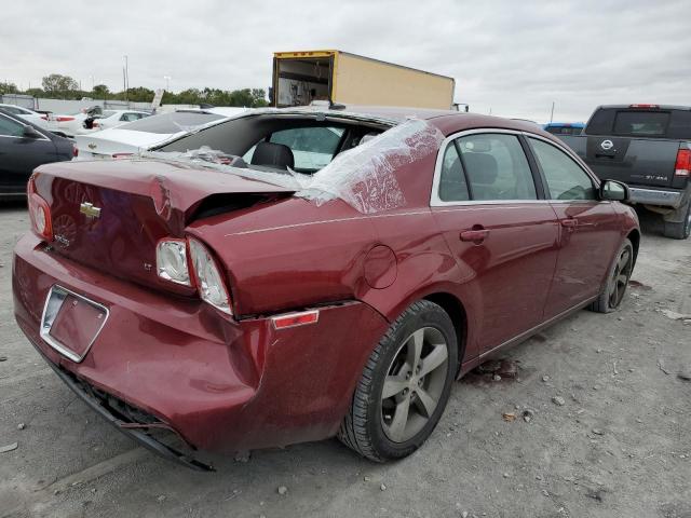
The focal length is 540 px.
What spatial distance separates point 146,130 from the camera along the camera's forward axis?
291 inches

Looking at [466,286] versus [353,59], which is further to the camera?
[353,59]

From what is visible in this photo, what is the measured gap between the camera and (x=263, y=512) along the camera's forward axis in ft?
6.91

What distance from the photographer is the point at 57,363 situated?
6.72 ft

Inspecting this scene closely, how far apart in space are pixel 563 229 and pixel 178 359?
2.48 meters

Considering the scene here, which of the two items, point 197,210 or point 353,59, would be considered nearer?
point 197,210

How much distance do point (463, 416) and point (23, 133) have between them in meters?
7.51

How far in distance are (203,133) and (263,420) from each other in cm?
221

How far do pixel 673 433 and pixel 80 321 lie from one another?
9.69 ft

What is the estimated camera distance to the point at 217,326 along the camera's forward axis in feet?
5.82

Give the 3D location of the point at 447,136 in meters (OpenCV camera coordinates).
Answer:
(0.49, -0.59, 2.59)

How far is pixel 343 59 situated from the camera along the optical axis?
12289mm

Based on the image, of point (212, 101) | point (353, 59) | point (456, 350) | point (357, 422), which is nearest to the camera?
point (357, 422)

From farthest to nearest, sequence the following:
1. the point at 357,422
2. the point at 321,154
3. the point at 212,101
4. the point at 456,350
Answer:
the point at 212,101, the point at 321,154, the point at 456,350, the point at 357,422

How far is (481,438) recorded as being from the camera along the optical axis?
2.71 m

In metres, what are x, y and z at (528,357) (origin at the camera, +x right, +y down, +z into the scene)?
(1.27, 0.68, 3.74)

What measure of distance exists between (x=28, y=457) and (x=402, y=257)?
5.97ft

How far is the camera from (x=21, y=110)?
2153cm

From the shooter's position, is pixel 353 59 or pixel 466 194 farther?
pixel 353 59

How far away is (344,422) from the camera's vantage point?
7.17ft

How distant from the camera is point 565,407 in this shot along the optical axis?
3094mm

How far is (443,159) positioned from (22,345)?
2784 millimetres

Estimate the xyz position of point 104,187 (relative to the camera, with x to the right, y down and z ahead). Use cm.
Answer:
(-90, -27, 202)
